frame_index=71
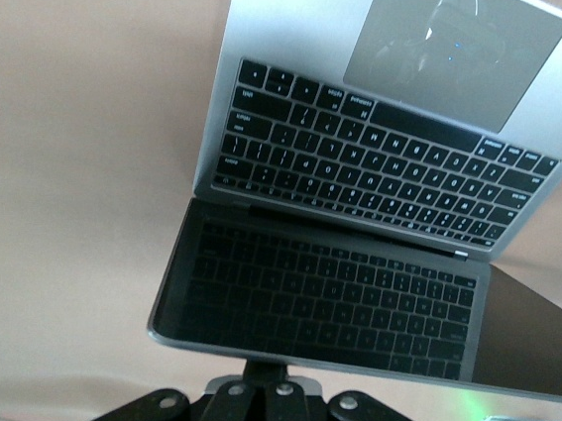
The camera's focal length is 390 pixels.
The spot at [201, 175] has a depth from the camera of 305 mm.
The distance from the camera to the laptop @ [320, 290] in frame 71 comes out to 247 mm.
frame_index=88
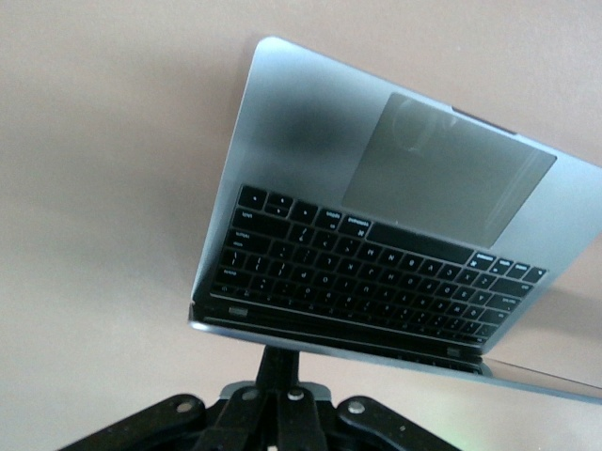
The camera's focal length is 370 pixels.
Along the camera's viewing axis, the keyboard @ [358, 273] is 297 mm out.
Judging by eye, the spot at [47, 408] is 366 mm from the camera.
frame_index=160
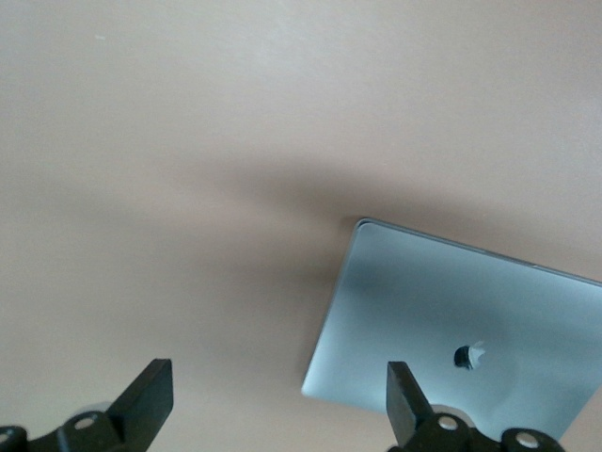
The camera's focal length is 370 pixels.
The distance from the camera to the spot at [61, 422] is 424 mm.
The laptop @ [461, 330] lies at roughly 371 mm from the camera.
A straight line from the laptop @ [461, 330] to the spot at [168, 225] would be 309 mm long.
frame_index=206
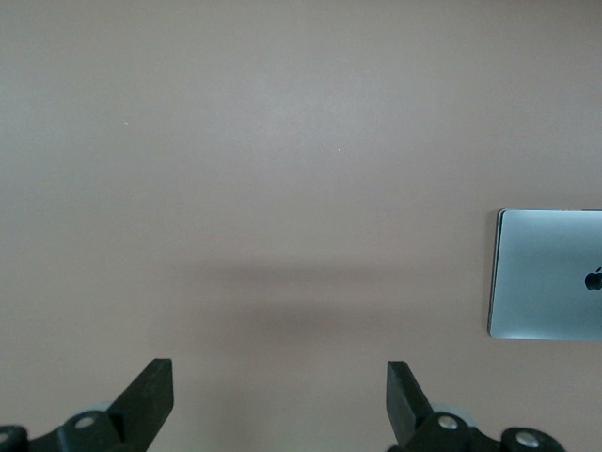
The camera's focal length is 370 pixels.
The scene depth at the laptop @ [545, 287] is 572 mm.
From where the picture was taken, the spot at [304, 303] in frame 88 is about 311 mm away.
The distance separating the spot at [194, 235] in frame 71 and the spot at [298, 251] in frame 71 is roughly 78 mm.
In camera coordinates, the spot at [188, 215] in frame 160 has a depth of 343 mm.
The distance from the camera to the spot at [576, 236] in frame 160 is 344 mm.
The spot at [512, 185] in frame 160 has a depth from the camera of 330 mm.
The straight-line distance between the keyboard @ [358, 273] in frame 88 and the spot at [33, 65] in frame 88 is 252 mm.
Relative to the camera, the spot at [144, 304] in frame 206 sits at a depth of 594 mm.
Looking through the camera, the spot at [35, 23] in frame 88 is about 192 mm away.
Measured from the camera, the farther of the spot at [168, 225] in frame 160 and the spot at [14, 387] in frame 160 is the spot at [14, 387] in frame 160.
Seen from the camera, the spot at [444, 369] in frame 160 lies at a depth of 386 mm.
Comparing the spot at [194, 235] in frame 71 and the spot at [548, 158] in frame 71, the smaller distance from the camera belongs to the spot at [194, 235] in frame 71.
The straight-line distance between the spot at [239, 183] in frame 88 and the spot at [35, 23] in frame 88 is 136 mm.
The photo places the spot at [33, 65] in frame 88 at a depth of 202 mm.
